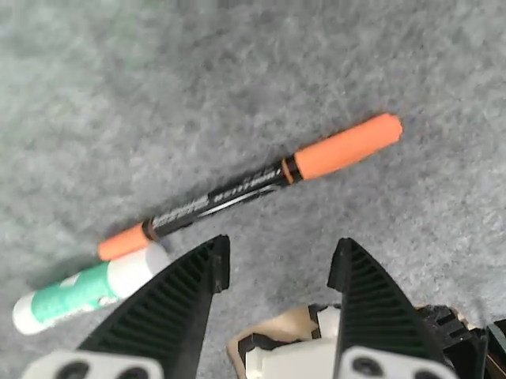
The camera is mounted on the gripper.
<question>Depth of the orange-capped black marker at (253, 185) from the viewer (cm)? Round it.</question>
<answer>Depth: 15cm.</answer>
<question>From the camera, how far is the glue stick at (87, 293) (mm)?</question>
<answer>Estimated at 164mm.</answer>
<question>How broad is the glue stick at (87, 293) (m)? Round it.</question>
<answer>Roughly 0.02m.</answer>
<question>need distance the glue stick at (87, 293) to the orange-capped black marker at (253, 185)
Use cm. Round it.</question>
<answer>About 9cm.</answer>
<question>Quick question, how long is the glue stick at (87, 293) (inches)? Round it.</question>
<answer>My estimate is 3in.</answer>
